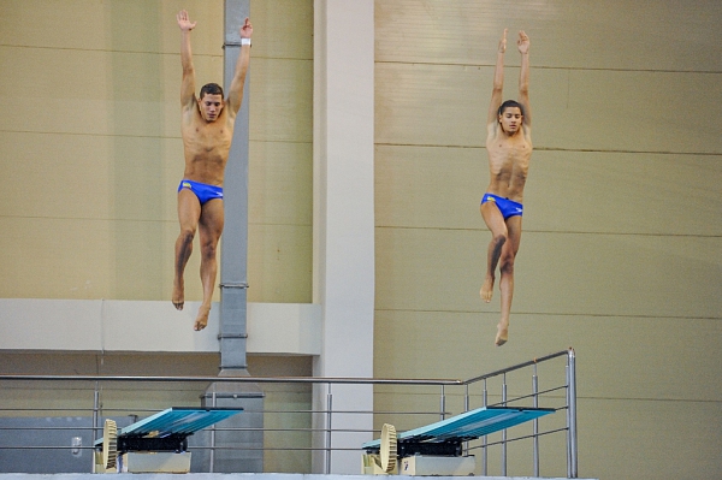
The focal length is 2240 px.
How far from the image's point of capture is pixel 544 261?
21.2 m

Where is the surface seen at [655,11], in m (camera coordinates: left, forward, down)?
(-2.90, 22.05, -2.25)

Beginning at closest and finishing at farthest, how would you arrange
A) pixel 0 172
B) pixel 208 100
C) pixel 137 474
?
pixel 137 474
pixel 208 100
pixel 0 172

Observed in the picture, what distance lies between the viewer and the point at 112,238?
67.6 feet

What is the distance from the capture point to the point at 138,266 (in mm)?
20594

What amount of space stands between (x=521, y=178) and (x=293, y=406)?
13.1ft

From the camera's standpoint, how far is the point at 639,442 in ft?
68.6

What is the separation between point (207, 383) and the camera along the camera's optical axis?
2031 cm

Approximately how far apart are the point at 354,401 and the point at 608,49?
4598mm

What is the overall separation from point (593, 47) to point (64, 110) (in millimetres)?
5186

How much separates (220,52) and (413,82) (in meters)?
1.87

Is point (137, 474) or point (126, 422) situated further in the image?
point (126, 422)

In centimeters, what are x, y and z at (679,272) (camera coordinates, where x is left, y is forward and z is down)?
(-305, 2145, 31)

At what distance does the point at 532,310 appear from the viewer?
21.1 m

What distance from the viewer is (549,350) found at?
68.9 feet

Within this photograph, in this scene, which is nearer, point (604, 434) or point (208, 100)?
point (208, 100)

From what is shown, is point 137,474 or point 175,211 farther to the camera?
point 175,211

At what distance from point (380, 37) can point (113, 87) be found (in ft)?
8.65

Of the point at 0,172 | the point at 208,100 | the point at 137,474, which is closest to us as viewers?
the point at 137,474

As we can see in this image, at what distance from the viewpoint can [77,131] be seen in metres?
20.7

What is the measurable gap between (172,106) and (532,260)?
3697mm

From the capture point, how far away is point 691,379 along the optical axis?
69.3 ft

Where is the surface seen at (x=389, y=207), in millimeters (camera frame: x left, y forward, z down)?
(-267, 21094, -307)
